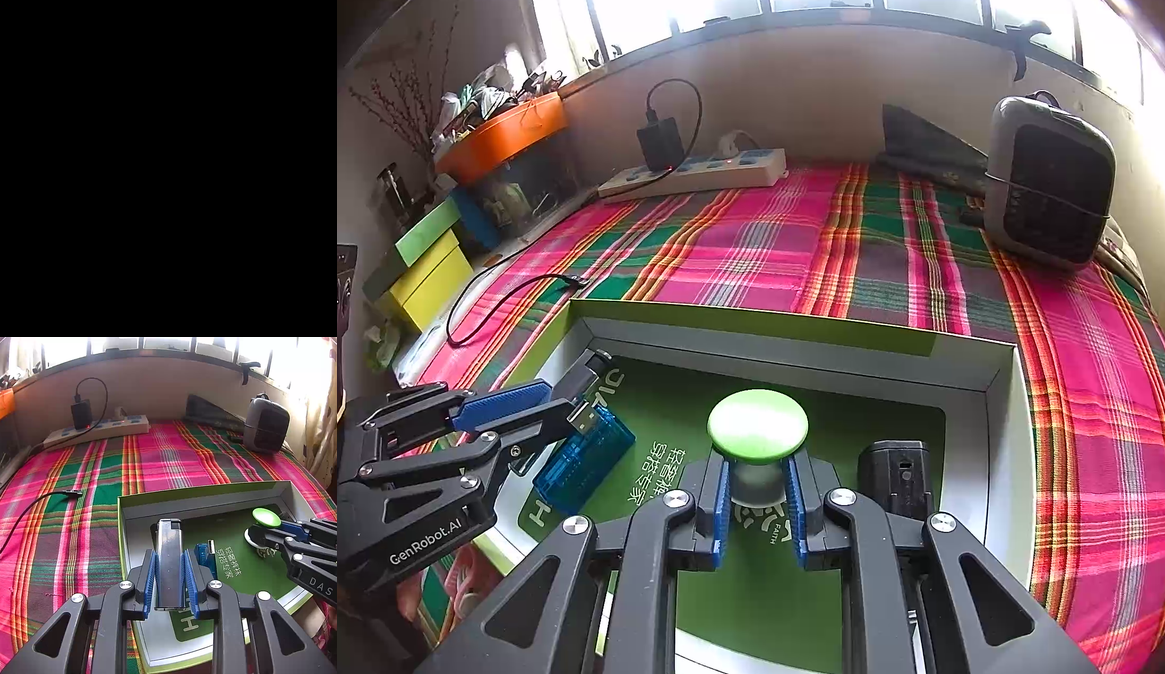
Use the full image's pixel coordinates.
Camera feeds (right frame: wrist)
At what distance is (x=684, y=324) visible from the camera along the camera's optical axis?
0.165 m

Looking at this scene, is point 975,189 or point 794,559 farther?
point 975,189

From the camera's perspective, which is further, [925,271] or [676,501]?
[925,271]

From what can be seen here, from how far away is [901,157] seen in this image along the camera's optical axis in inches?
13.21

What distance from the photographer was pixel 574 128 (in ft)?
1.488

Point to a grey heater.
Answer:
(1050,180)

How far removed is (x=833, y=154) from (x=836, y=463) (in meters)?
0.399

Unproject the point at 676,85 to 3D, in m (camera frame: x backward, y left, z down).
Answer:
(-0.369, 0.108, -0.367)

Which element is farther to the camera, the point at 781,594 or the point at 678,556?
the point at 781,594

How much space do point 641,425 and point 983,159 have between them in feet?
1.326

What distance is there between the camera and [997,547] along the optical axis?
75 millimetres

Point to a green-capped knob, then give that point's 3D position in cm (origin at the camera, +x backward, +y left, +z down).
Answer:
[757,429], at (-10.5, -0.2, 3.1)

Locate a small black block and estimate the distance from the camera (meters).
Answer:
(896, 475), 0.097 meters

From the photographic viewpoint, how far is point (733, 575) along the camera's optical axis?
0.100 m

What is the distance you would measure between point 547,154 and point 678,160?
11.21 inches

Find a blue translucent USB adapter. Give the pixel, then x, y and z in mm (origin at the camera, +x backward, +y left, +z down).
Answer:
(584, 458), at (-126, 74, 53)

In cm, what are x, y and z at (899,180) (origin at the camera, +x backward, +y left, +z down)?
(-31.8, -16.9, -18.0)

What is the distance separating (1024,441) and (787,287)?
0.163 metres

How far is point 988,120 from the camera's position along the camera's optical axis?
254 mm

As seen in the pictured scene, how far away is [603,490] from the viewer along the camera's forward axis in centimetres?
13.2

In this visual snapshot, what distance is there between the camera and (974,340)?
0.368 ft
